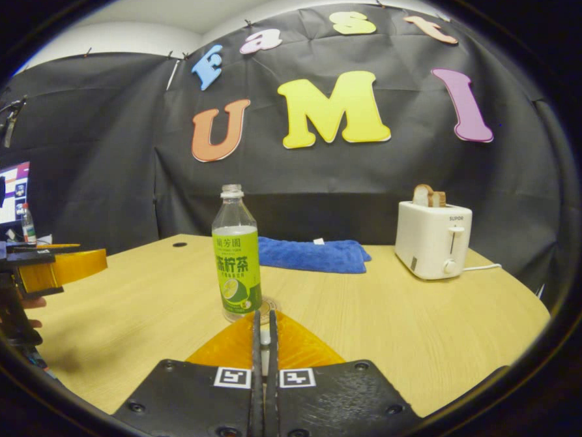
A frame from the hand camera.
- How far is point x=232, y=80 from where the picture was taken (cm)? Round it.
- Around 77cm.
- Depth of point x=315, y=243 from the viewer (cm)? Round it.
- Around 66cm.
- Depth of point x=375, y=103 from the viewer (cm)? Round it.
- Around 53cm.
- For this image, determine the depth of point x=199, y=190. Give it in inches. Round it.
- Around 33in.
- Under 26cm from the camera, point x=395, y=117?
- No.
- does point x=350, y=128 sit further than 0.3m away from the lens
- Yes.
